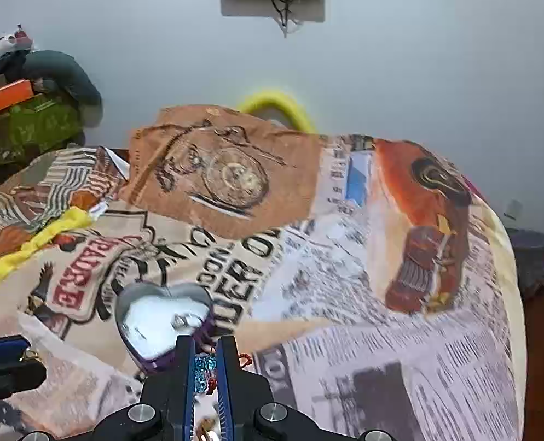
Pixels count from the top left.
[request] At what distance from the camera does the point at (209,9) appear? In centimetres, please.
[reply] 120.8 centimetres.
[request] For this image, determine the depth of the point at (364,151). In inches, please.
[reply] 30.3 inches.
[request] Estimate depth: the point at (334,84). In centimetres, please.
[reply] 130.2 centimetres.
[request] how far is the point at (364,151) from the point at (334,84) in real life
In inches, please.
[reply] 26.1 inches.
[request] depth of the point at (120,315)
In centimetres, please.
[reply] 30.6 centimetres.
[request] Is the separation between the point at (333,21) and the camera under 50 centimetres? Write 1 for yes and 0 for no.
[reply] 0
